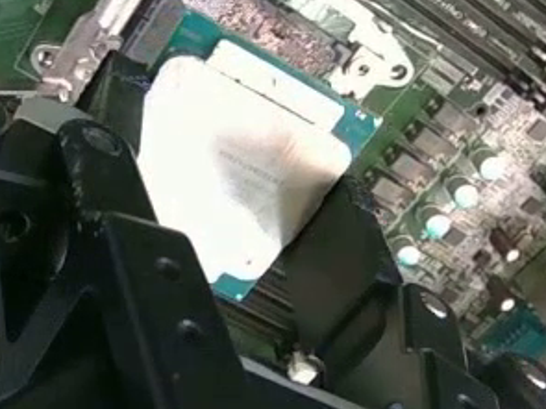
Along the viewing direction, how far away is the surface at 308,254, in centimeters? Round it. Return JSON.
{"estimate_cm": 15}
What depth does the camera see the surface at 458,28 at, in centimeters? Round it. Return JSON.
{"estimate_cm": 23}
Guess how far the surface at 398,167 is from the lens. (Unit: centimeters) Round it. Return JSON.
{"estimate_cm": 25}
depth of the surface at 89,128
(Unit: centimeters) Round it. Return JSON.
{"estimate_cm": 12}
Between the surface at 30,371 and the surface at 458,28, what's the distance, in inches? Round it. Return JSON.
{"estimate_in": 7}
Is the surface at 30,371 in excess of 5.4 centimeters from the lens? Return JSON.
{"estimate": true}
